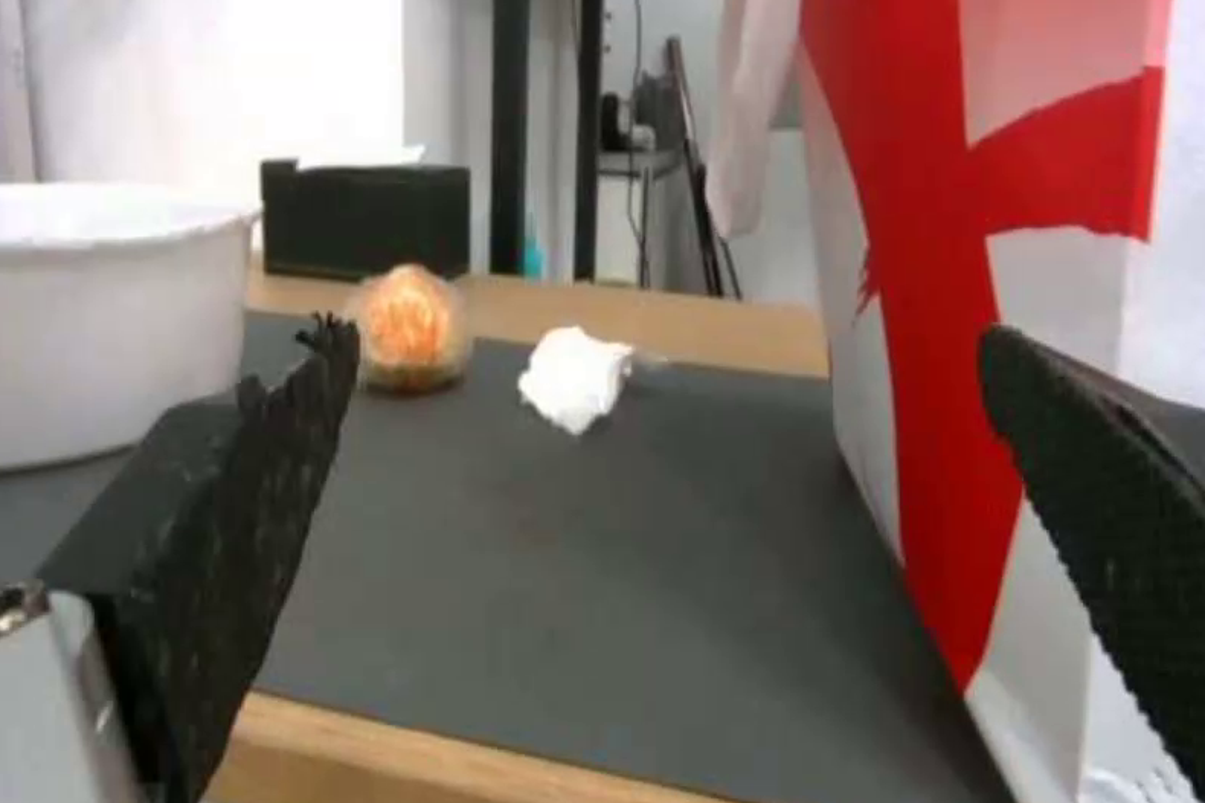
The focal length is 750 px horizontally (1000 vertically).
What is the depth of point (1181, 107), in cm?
17.2
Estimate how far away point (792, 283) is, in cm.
300.7
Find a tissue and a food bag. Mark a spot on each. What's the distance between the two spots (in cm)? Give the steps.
Tissue: at (575, 377), depth ≈ 50.6 cm
Food bag: at (406, 327), depth ≈ 48.4 cm
Difference in the image plane ≈ 11.2 cm
Depth difference = 50.6 - 48.4 = 2.2 cm
Distance = sqrt(difference in the image plane^2 + depth difference^2) = sqrt(11.2^2 + 2.2^2) = 11.4 cm
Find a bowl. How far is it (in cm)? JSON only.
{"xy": [52, 310], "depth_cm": 35.4}
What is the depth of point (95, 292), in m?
0.36
